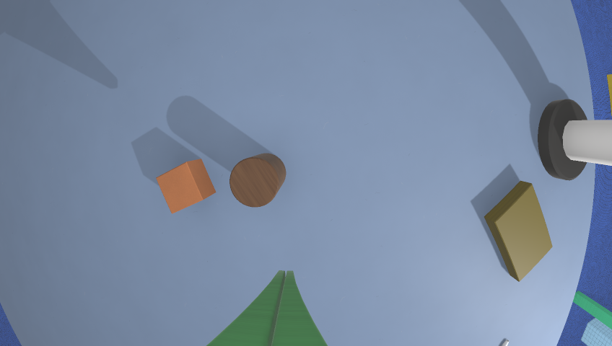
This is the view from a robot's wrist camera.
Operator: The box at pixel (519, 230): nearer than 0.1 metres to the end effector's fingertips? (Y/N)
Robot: N.
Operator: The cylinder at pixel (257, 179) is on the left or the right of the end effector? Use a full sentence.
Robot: For alignment with the cylinder at pixel (257, 179), the direction of travel is left.
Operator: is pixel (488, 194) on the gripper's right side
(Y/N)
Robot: Y.
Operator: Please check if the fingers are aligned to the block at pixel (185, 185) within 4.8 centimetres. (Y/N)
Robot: N.
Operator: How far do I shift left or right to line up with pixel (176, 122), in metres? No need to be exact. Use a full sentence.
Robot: The side-to-side move that centers the gripper on pixel (176, 122) is 0.11 metres left.
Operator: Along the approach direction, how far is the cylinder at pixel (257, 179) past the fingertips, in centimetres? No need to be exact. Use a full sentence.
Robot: In the pointing direction, the distance still to close between the jaws and the cylinder at pixel (257, 179) is 6 centimetres.
